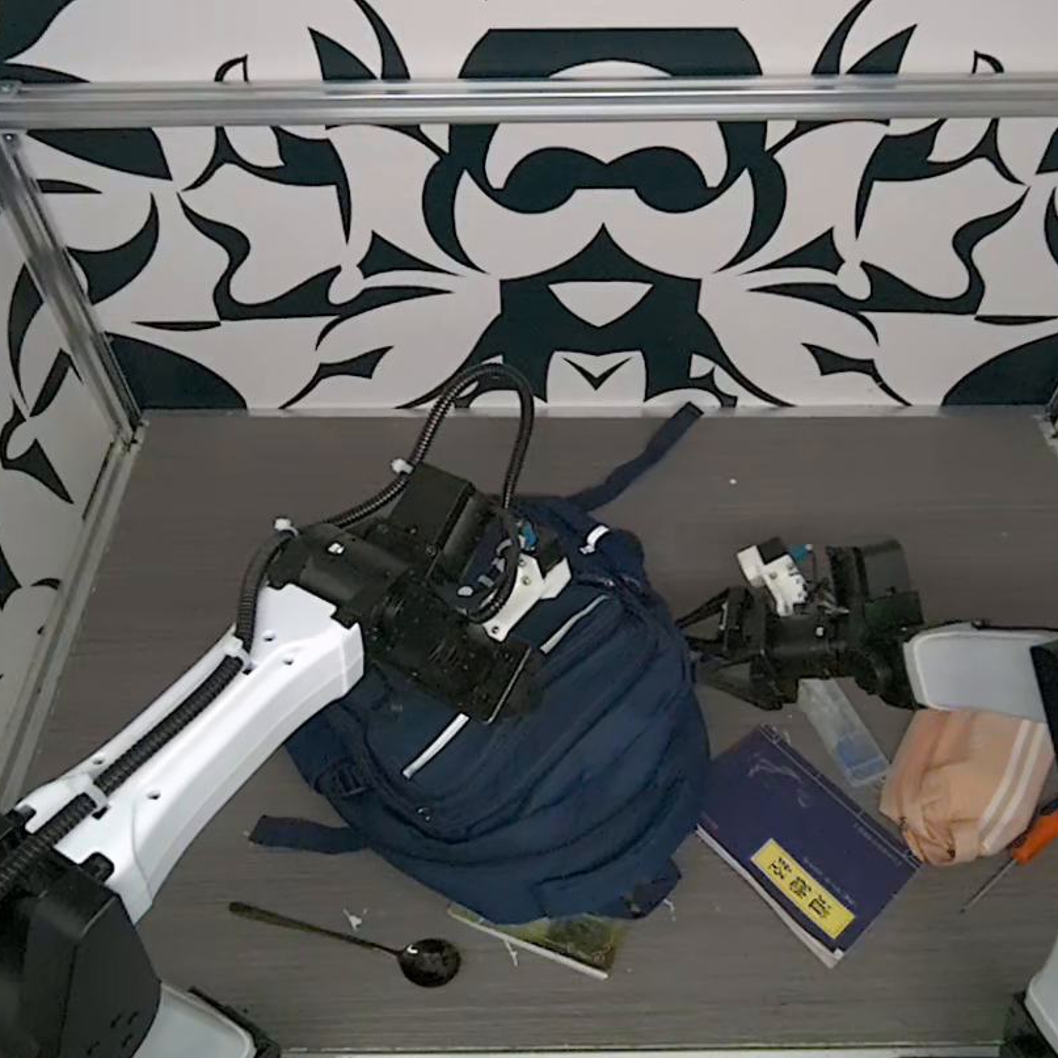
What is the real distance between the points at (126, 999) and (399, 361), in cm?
88.4
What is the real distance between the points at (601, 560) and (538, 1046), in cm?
44.6
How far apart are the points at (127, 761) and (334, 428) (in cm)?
81.8
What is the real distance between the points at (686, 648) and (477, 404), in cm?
54.0
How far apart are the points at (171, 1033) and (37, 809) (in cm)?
19.6
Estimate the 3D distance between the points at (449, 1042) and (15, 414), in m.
0.766
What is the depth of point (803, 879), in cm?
86.2
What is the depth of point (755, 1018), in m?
0.805
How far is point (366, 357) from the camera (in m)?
1.227
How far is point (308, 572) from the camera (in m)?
0.570
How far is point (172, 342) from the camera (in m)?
1.201
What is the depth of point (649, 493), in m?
1.195
